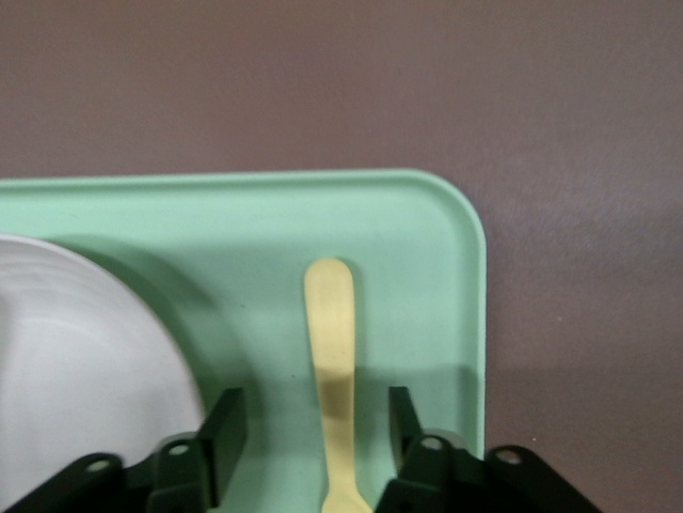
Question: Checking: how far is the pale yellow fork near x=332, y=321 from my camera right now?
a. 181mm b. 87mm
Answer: a.

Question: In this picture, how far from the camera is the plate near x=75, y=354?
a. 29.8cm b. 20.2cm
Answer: b.

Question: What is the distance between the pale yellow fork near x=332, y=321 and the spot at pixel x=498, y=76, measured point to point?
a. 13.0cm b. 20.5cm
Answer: a.

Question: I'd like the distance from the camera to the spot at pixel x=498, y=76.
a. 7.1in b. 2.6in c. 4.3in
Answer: a.

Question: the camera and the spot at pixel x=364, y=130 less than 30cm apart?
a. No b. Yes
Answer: b.

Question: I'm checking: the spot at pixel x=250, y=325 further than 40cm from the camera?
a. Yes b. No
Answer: b.

